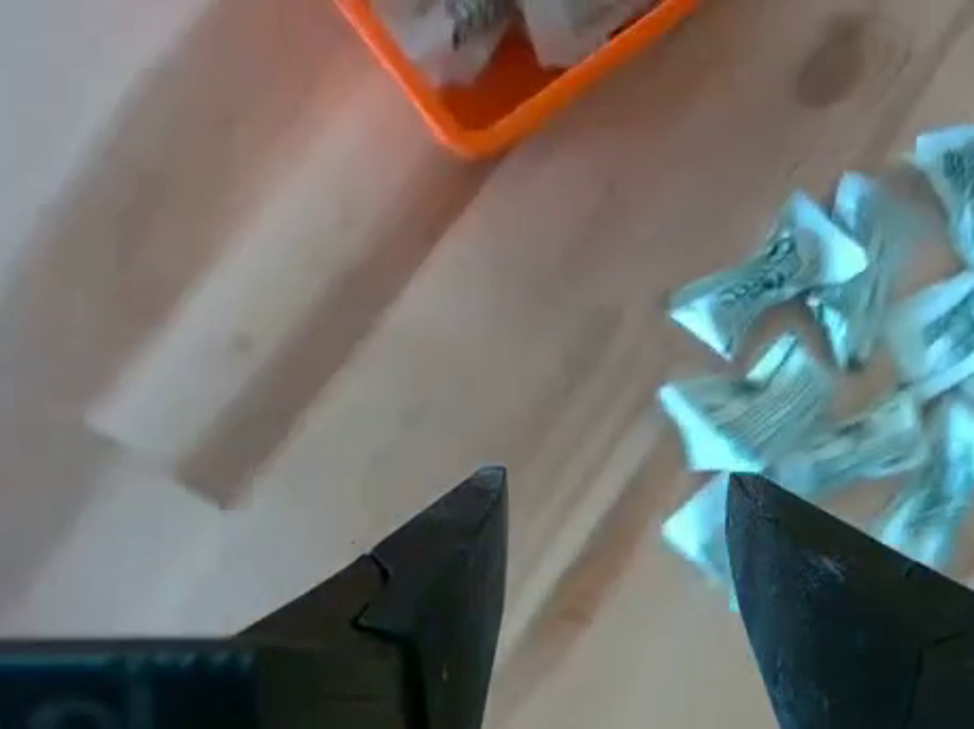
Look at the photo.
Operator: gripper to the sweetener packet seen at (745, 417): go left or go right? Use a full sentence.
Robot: Relative to the end effector, the sweetener packet seen at (745, 417) falls on the right.
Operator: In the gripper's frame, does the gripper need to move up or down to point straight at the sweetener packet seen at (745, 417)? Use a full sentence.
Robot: To aim directly at the sweetener packet seen at (745, 417), the end effector must shift, in its own frame, down.
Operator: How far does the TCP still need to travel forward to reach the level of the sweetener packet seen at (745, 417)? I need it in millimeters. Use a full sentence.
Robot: In the pointing direction, the distance still to close between the jaws and the sweetener packet seen at (745, 417) is 95 mm.
